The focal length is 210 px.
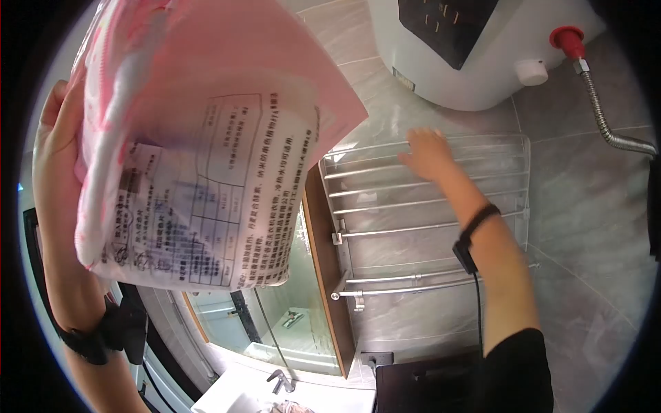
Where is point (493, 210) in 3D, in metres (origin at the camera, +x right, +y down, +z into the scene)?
(0.248, 0.005, 0.280)

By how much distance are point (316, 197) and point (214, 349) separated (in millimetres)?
1268

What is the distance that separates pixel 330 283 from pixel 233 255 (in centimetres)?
43.2

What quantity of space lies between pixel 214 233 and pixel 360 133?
511mm

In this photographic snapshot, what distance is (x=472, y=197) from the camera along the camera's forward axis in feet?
0.955

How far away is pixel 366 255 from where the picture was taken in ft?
1.923

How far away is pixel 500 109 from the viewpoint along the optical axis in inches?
15.48

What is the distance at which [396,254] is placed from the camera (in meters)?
0.570

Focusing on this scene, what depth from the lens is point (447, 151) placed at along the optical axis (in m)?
0.358

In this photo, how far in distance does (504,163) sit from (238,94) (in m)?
0.603

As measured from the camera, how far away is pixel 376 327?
2.027 ft

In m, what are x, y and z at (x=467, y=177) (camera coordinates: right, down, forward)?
(0.211, -0.049, 0.308)

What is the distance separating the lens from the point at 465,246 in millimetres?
306

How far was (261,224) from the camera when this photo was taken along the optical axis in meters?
0.116

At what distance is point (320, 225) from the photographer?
1.625 ft

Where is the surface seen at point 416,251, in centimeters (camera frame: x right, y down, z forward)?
(20.8, 12.5, 55.8)
